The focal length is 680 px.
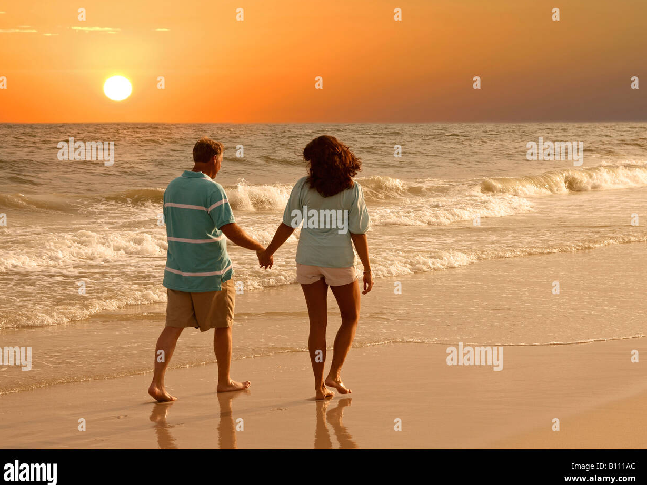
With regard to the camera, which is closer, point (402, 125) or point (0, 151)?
point (0, 151)

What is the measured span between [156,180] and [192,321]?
20.9 metres

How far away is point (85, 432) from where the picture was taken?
4.09 m

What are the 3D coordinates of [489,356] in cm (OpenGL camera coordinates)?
(142, -98, -586)

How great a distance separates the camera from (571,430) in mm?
4009

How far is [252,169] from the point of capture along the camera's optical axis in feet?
92.5

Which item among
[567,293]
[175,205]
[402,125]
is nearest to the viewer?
[175,205]

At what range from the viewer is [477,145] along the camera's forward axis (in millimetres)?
44988

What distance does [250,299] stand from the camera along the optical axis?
322 inches

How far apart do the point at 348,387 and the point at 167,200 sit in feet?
6.18

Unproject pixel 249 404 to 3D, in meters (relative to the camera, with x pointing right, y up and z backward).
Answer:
(-0.50, -1.10, -4.65)

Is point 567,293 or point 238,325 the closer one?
point 238,325

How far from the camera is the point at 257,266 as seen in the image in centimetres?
969

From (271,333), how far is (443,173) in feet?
80.3

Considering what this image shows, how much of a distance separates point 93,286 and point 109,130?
53.2 metres

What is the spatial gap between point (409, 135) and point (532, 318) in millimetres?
45262

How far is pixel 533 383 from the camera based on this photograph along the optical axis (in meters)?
5.02

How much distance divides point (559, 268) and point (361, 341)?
16.2 feet

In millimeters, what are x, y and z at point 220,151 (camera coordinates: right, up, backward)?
(-705, 624, -4674)

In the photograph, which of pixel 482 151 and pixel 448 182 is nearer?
pixel 448 182

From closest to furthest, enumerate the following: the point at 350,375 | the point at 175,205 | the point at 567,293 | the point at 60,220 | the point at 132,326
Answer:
the point at 175,205 → the point at 350,375 → the point at 132,326 → the point at 567,293 → the point at 60,220

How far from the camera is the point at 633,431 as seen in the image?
394cm

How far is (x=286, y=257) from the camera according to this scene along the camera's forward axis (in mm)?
10441
